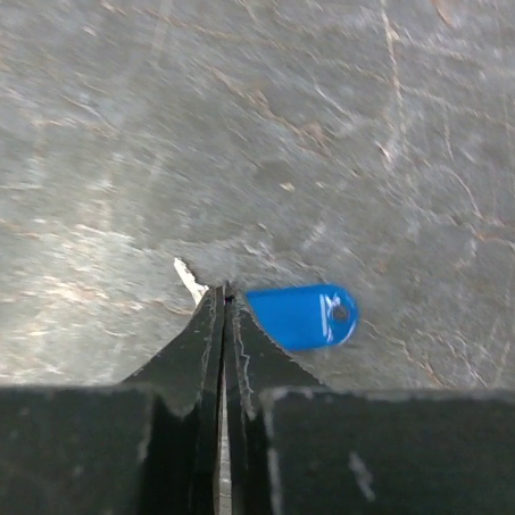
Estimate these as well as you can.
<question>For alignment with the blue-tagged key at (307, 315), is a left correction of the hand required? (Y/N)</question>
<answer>N</answer>
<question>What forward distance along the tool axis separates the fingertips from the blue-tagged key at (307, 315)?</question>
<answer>0.6 cm</answer>
